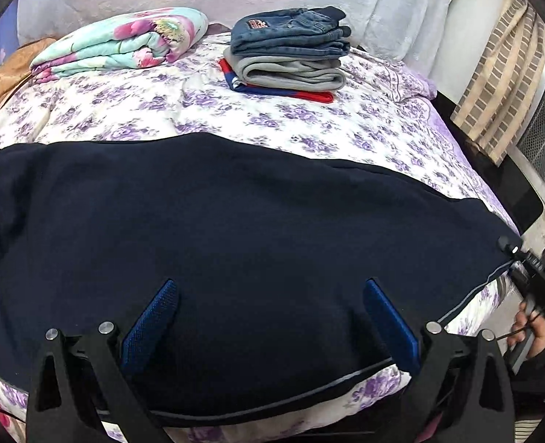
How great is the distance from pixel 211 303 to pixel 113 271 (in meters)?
0.058

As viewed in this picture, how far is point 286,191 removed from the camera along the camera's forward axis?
180mm

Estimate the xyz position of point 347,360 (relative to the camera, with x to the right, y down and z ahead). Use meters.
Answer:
(0.044, 0.081, 0.107)

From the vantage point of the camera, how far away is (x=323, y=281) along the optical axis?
14.5 cm

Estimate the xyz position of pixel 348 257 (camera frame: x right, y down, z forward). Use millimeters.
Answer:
(59, 28, 165)

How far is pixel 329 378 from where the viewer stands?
0.321 feet

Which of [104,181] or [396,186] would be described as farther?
[396,186]

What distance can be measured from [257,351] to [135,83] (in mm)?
406

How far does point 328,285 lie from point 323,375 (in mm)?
62

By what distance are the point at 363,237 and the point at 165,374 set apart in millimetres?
175

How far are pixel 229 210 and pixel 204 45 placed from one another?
69.8 centimetres

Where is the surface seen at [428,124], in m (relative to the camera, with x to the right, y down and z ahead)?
(0.639, -0.391, 0.689)

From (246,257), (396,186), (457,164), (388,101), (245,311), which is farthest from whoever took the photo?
(388,101)

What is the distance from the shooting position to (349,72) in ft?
2.090

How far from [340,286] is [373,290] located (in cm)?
4.9

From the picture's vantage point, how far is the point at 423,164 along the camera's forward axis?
15.57 inches

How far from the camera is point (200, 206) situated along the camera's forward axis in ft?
0.480

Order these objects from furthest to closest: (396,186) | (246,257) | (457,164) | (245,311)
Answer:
(457,164), (396,186), (246,257), (245,311)

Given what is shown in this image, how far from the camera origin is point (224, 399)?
3.30 inches

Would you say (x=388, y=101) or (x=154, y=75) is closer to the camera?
(x=154, y=75)

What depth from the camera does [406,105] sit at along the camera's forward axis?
2.380 feet

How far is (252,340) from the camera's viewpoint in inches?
4.15

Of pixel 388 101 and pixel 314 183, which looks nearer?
pixel 314 183
